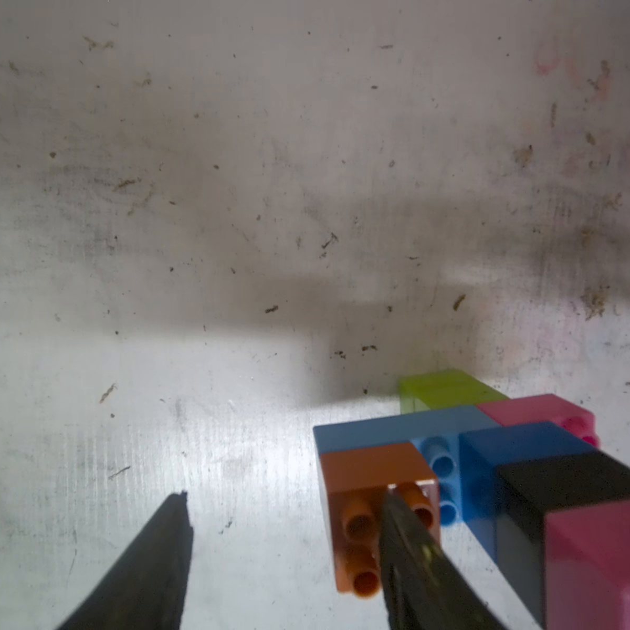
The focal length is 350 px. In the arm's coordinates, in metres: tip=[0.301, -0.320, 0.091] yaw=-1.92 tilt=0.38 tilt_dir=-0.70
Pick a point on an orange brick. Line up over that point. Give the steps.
Orange brick: at (362, 473)
Spot straight below the gripper: (263, 407)
Gap right in the picture ≈ 0.023 m
Gap up in the picture ≈ 0.006 m (measured in the arm's xy plane; from this camera angle, the point appears below the landing spot)
Picture right, in the arm's axes = (cos(yaw), sin(yaw)) = (cos(-1.92), sin(-1.92)) = (-0.342, -0.940)
Picture up, in the arm's axes = (-sin(yaw), cos(yaw)) = (0.940, -0.342)
Move = gap right * picture right + gap up * picture up = 0.023 * (-0.342, -0.940) + 0.006 * (0.940, -0.342) = (-0.002, -0.024) m
New position = tip + move = (0.301, -0.320) + (-0.002, -0.024) = (0.299, -0.344) m
Distance to move = sqrt((-0.002)^2 + (-0.024)^2) = 0.024 m
Already lined up (within 0.02 m)? 0.024 >= 0.02, so no
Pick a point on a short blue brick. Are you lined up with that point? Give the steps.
Short blue brick: at (505, 444)
Spot straight below the gripper: (263, 407)
Gap right in the picture ≈ 0.069 m
Gap up in the picture ≈ 0.011 m (measured in the arm's xy plane; from this camera angle, the point appears below the landing spot)
Picture right, in the arm's axes = (cos(yaw), sin(yaw)) = (cos(-1.92), sin(-1.92)) = (-0.342, -0.940)
Picture up, in the arm's axes = (-sin(yaw), cos(yaw)) = (0.940, -0.342)
Move = gap right * picture right + gap up * picture up = 0.069 * (-0.342, -0.940) + 0.011 * (0.940, -0.342) = (-0.013, -0.069) m
New position = tip + move = (0.301, -0.320) + (-0.013, -0.069) = (0.288, -0.389) m
Distance to move = sqrt((-0.013)^2 + (-0.069)^2) = 0.070 m
Lined up (within 0.02 m)? 0.070 >= 0.02, so no
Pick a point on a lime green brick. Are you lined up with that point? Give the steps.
Lime green brick: at (439, 390)
Spot straight below the gripper: (263, 407)
Gap right in the picture ≈ 0.079 m
Gap up in the picture ≈ 0.011 m
Picture right, in the arm's axes = (cos(yaw), sin(yaw)) = (cos(-1.92), sin(-1.92)) = (-0.342, -0.940)
Picture up, in the arm's axes = (-sin(yaw), cos(yaw)) = (0.940, -0.342)
Move = gap right * picture right + gap up * picture up = 0.079 * (-0.342, -0.940) + 0.011 * (0.940, -0.342) = (-0.017, -0.078) m
New position = tip + move = (0.301, -0.320) + (-0.017, -0.078) = (0.284, -0.398) m
Distance to move = sqrt((-0.017)^2 + (-0.078)^2) = 0.080 m
Lined up (within 0.02 m)? 0.080 >= 0.02, so no
